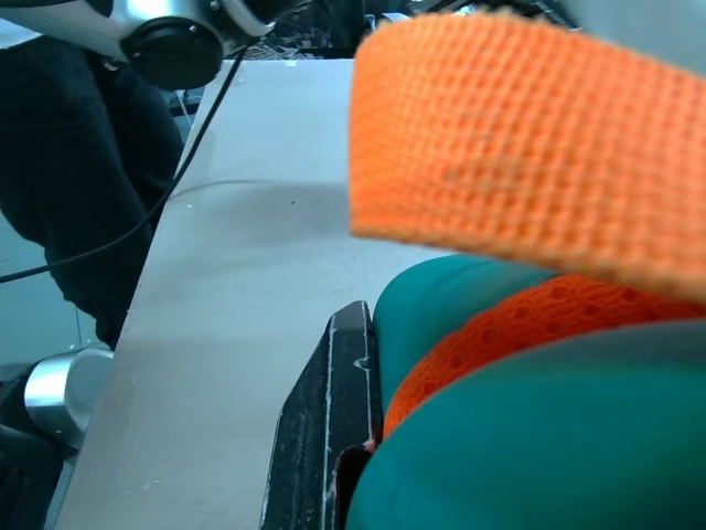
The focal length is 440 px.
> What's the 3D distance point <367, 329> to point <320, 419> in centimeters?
2 cm
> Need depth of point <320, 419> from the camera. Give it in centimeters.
6 cm
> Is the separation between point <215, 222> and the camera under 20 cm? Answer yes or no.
no
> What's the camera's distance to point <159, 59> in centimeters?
31 cm
